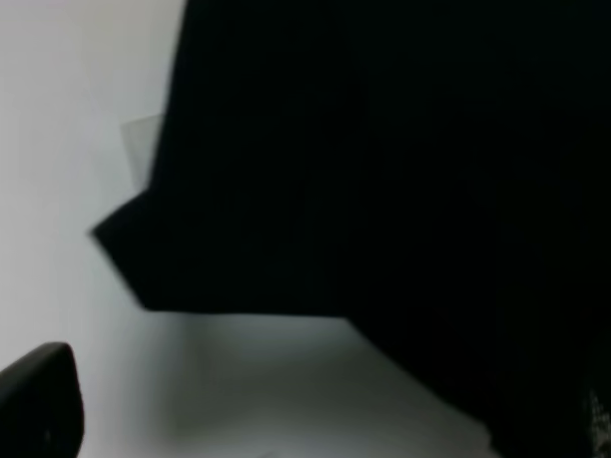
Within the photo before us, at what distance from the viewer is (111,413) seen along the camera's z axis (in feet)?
0.59

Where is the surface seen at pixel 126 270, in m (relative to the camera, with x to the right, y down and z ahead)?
(-0.054, 0.013, 0.183)

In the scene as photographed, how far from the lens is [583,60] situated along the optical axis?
21.7 cm

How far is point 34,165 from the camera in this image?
0.575 feet

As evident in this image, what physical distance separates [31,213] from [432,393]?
0.14 metres

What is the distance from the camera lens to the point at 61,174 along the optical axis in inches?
6.99

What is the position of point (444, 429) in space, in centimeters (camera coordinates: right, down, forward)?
(4.8, 6.9, 21.2)

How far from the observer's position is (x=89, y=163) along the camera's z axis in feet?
0.58

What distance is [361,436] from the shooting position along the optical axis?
0.20 metres

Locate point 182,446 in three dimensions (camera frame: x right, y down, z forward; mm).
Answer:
(-38, 66, 187)

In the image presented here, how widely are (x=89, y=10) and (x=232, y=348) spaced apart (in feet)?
0.36

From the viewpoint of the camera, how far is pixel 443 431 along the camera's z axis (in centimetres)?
21.2

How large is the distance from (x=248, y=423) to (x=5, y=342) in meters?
0.08

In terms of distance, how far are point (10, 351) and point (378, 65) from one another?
0.14 m

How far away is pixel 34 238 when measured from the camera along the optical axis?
0.573 ft

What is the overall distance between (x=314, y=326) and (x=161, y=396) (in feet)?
0.17

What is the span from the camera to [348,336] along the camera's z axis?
0.662 feet

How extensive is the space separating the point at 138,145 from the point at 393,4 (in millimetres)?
96
